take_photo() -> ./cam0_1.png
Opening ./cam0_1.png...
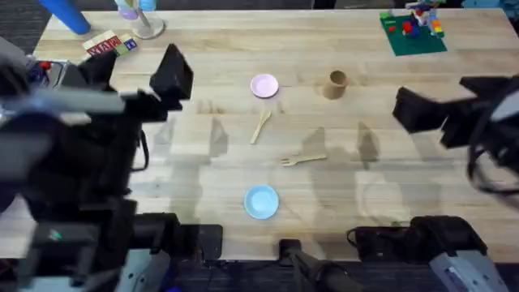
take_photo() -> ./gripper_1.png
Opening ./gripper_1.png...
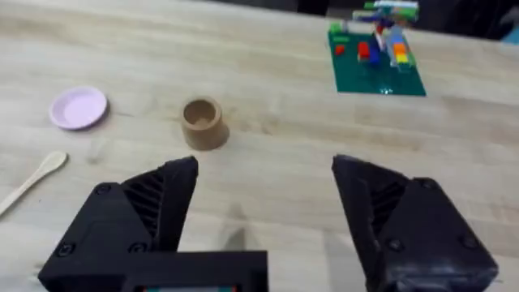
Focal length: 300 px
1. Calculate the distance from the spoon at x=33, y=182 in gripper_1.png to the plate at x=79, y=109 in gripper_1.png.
about 4.8 inches
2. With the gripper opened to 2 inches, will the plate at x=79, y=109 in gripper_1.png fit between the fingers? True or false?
false
